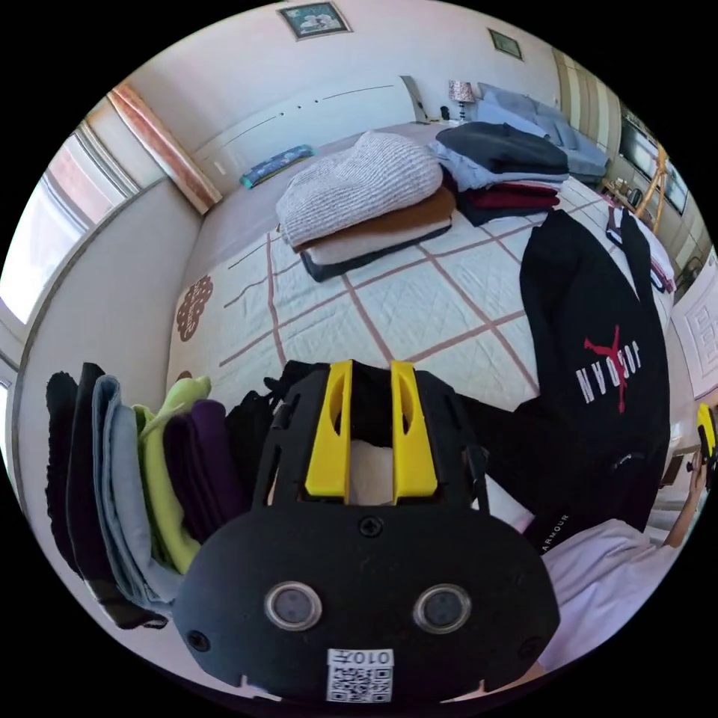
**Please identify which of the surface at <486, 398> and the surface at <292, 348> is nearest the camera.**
The surface at <486, 398>.

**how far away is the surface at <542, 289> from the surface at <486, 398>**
Around 26.7 cm.

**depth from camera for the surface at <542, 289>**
Around 30.9 cm.

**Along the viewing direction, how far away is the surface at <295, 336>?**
Around 42.4 cm.

